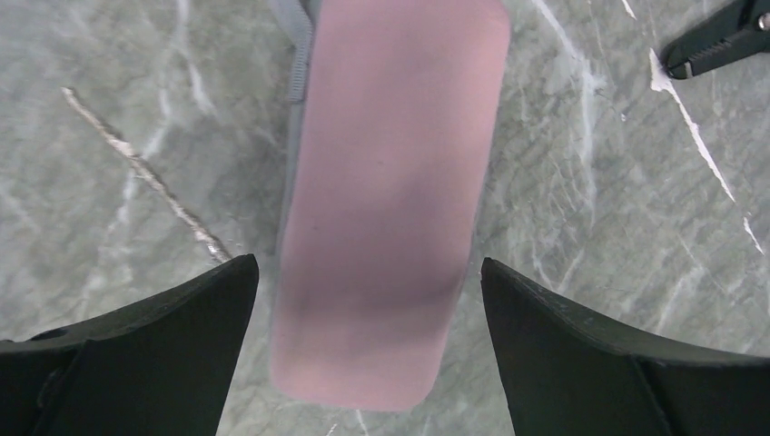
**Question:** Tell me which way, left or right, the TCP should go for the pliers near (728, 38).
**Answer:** Right

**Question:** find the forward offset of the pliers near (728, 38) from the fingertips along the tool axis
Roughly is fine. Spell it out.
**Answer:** Eleven centimetres

